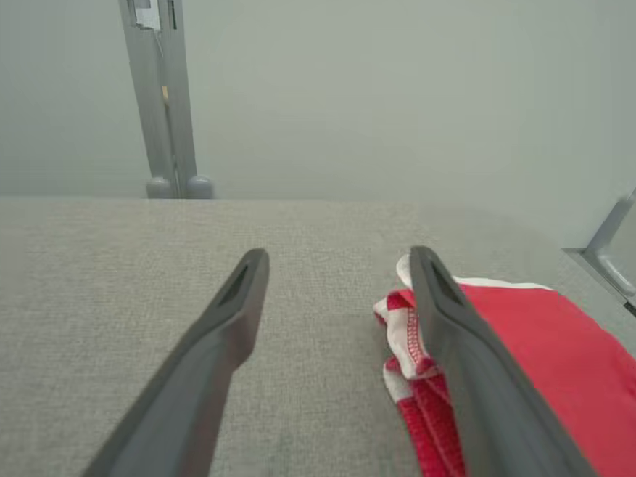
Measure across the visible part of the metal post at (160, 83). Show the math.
True span ≈ 7.7 cm
Edges: (134, 88), (187, 80)
Apparent span = √((187 - 134)² + (88 - 80)²) = 54 px
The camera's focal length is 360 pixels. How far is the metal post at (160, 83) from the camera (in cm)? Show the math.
Distance = focal length · true span / apparent span = 360 · 7.7 / 54 = 51.3 cm
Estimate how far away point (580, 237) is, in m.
0.88
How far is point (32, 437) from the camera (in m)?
0.15
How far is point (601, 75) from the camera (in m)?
0.64
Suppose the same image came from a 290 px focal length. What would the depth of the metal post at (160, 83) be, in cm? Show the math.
Distance = focal length · true span / apparent span = 290 · 7.7 / 54 = 41.4 cm
